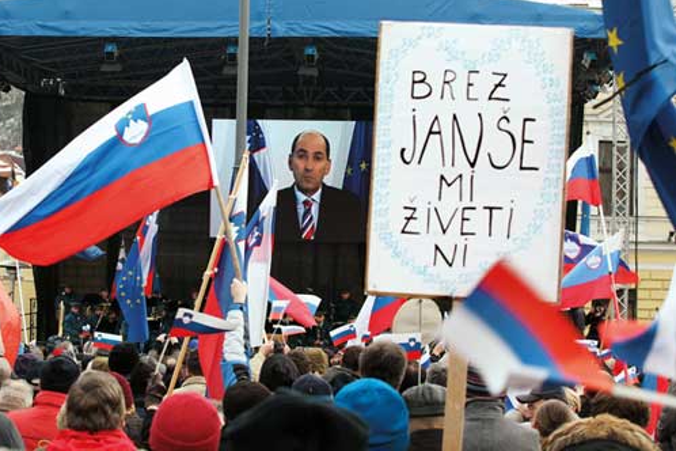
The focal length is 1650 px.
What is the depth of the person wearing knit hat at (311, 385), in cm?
682.2
